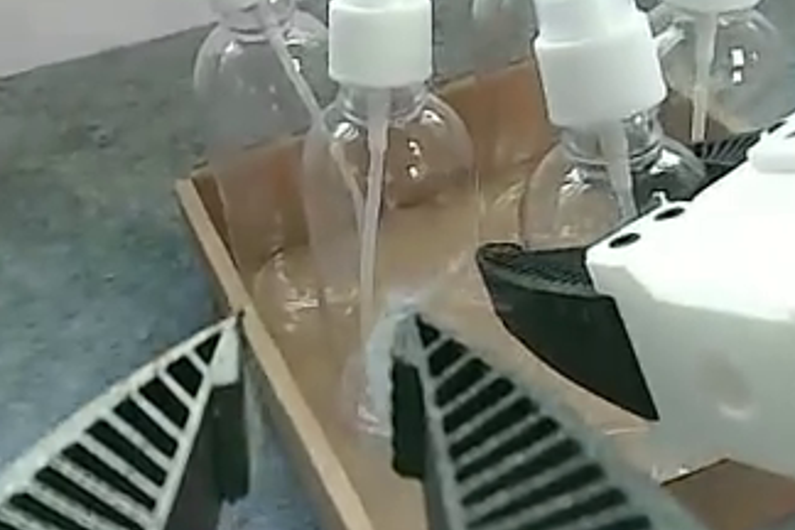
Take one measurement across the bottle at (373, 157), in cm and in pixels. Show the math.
True size ≈ 4.0 cm
Endpoints: (303, 166), (471, 147)
Size in pixels = √((471 - 303)² + (166 - 147)²) = 169 px
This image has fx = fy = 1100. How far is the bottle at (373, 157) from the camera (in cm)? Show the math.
Distance = focal length × true size / size in pixels = 1100 × 4.0 / 169 = 26.0 cm
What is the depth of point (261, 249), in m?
0.348
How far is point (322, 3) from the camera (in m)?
0.487
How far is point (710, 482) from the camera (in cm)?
24.6
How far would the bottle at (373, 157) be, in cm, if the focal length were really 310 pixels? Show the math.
Distance = focal length × true size / size in pixels = 310 × 4.0 / 169 = 7.3 cm
